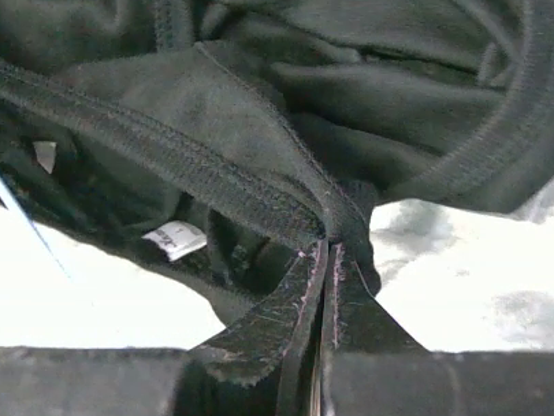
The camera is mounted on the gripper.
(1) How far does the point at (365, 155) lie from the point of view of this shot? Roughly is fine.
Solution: Maybe 7 in.
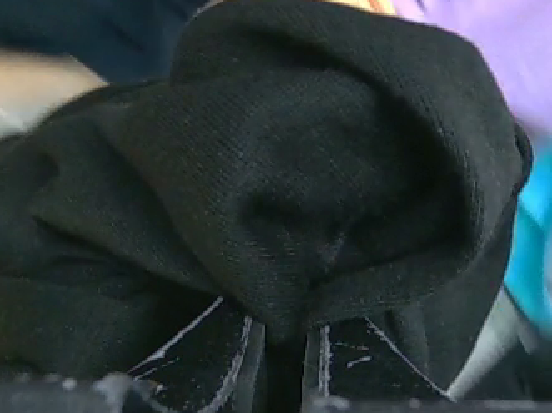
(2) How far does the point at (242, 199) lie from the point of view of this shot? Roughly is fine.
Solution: Maybe 4 in.
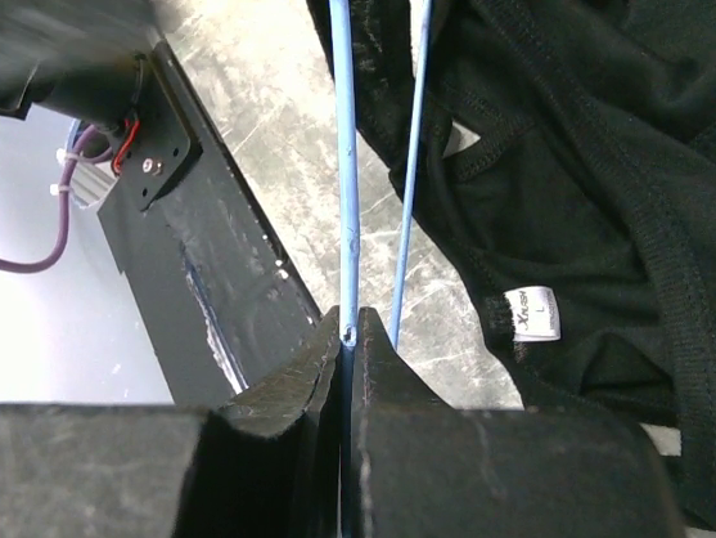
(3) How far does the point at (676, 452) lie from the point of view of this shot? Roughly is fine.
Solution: Maybe 7 in.
